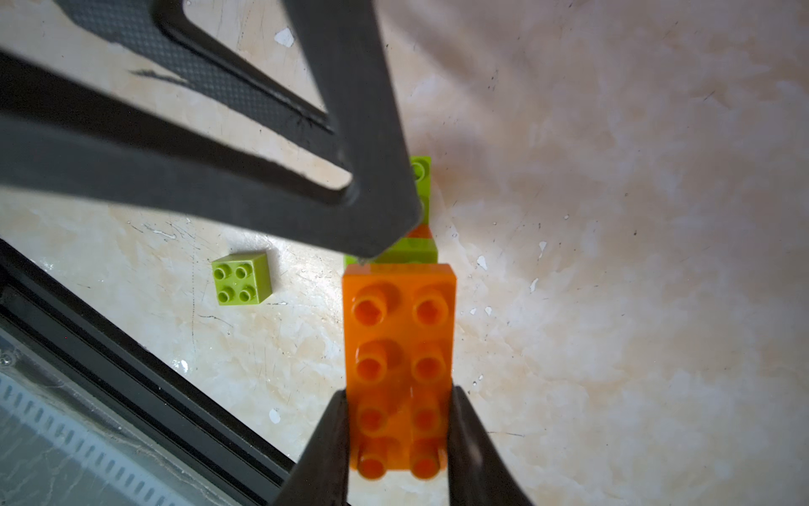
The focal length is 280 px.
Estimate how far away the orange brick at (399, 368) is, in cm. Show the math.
Real size ≈ 6.0 cm
Opposite edges: (399, 263), (400, 469)
Size in the image = √((400 − 399)² + (469 − 263)²) = 206 px
Distance from the camera = focal length × real size / size in the image = 280 × 6.0 / 206 = 8.2 cm
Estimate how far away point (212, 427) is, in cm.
25.3
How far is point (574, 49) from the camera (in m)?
0.179
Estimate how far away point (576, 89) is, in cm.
18.4
